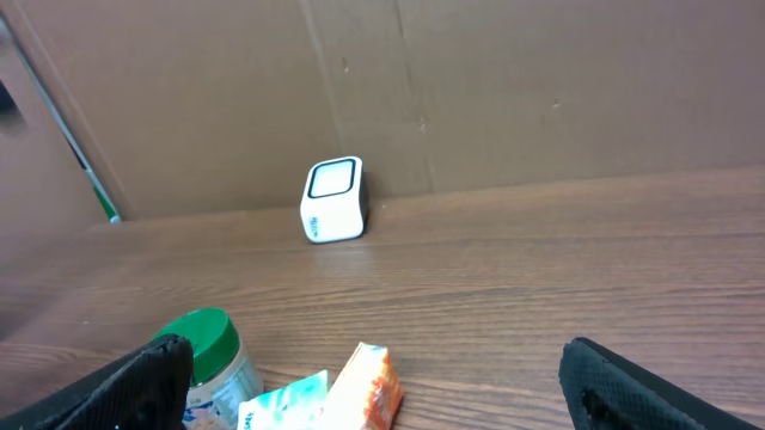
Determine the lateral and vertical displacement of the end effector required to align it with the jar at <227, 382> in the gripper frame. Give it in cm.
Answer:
left: 11.2 cm, down: 15.9 cm
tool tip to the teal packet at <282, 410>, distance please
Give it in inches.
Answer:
8.9 in
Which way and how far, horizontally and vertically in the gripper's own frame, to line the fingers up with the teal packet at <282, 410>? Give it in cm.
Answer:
left: 7.1 cm, down: 17.5 cm
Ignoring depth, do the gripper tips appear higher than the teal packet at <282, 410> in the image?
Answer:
yes
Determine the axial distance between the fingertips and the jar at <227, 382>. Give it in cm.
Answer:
13.3 cm
